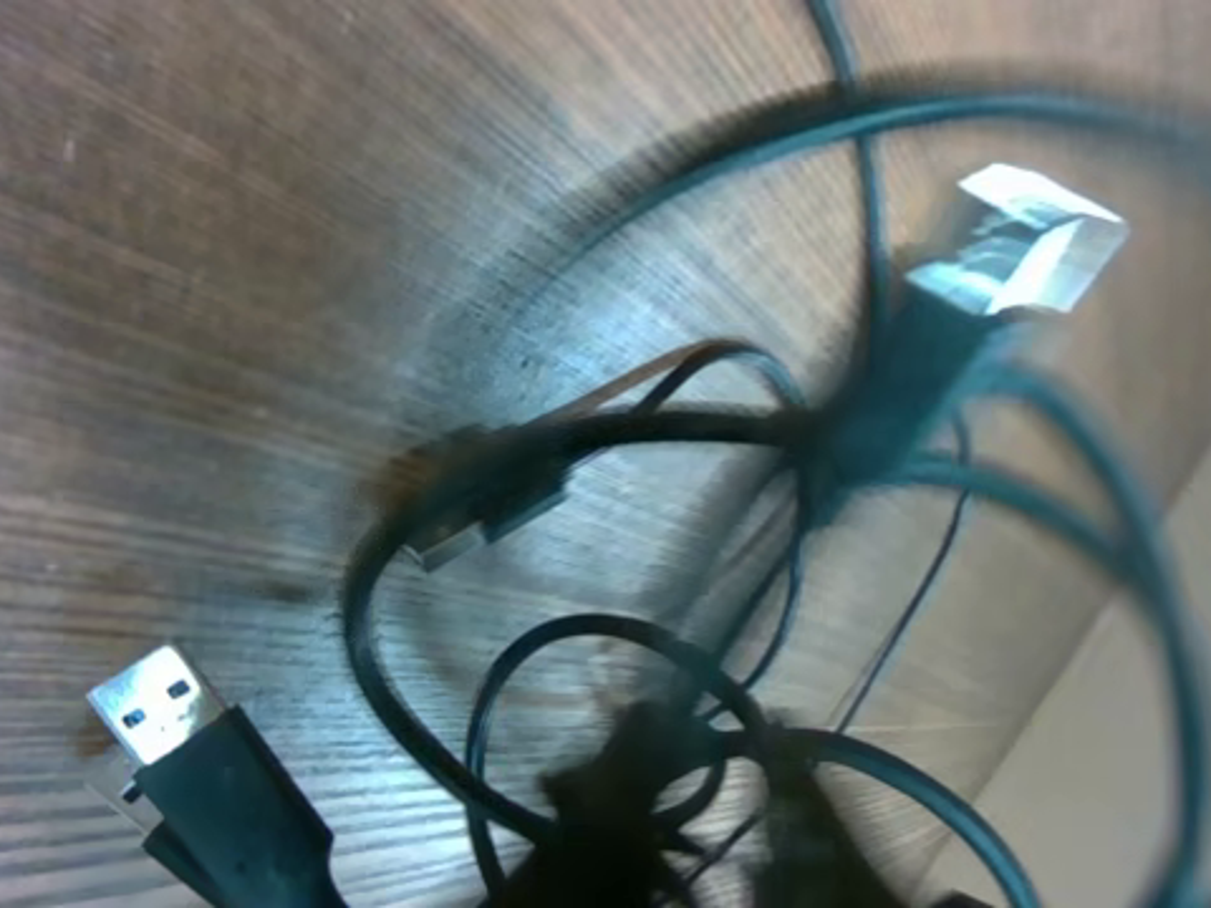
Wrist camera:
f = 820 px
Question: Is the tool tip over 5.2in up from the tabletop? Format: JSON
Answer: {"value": false}

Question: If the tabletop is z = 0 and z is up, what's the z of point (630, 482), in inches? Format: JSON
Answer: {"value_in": 0.0}

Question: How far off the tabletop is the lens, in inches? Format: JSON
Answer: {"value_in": 4.4}

